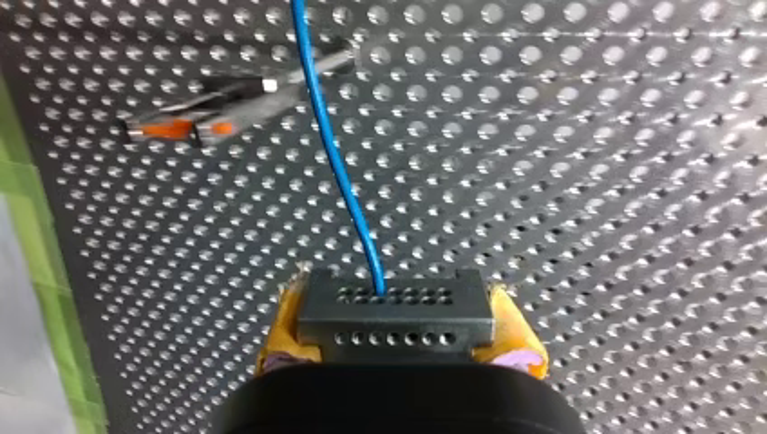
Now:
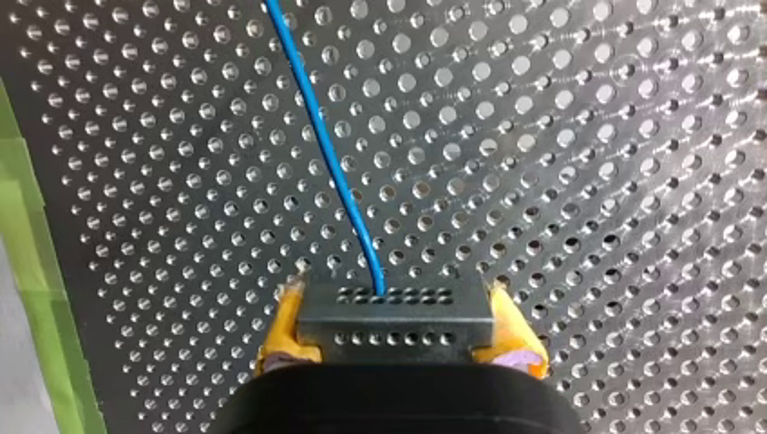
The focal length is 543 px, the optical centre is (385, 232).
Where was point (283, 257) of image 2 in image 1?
[249, 298]
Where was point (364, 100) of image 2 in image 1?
[323, 193]
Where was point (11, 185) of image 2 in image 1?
[25, 200]
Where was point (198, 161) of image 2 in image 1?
[182, 213]
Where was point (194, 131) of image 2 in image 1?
[180, 188]
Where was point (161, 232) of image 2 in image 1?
[150, 260]
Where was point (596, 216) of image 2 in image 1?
hidden
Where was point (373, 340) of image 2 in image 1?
moved
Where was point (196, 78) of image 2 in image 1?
[183, 147]
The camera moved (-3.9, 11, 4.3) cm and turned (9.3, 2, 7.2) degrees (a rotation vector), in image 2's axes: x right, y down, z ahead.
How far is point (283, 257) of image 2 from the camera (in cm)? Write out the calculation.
Same point in image 1: (249, 298)
Lens distortion: small
With the camera's turn undone = (249, 298) rotated by (-9.3, -2, -7.2) degrees = (239, 410)
Parallax in y = 410 - 257 = 153 px
Pixels from centre = 410 - 232 = 178 px
Depth = (focal length · move down - pixels from centre · move ahead) / parallax = (543 · 11 - 178 · 4.3) / 153 = (5973 - 765.4) / 153 = 5207.6 / 153 = 34.0 cm
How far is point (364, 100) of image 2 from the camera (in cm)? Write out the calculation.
Same point in image 1: (323, 193)
Lens distortion: small
With the camera's turn undone = (323, 193) rotated by (-9.3, -2, -7.2) degrees = (305, 291)
Parallax in y = 291 - 100 = 191 px
Pixels from centre = 291 - 232 = 59 px
Depth = (focal length · move down - pixels from centre · move ahead) / parallax = (543 · 11 - 59 · 4.3) / 191 = (5973 - 253.7) / 191 = 5719.3 / 191 = 29.9 cm
